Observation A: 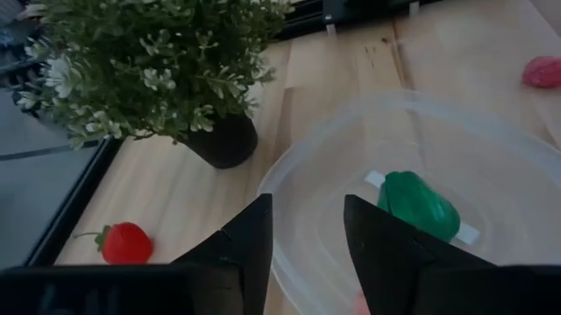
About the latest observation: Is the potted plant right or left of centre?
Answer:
Left
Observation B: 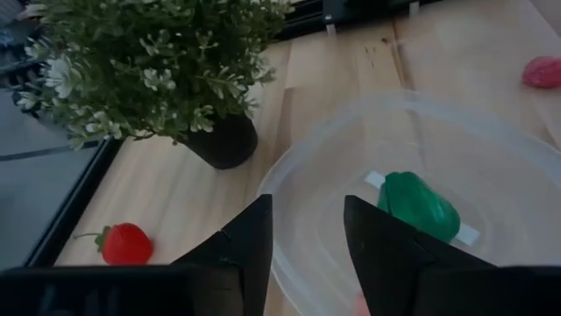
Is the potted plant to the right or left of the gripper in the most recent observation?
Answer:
Left
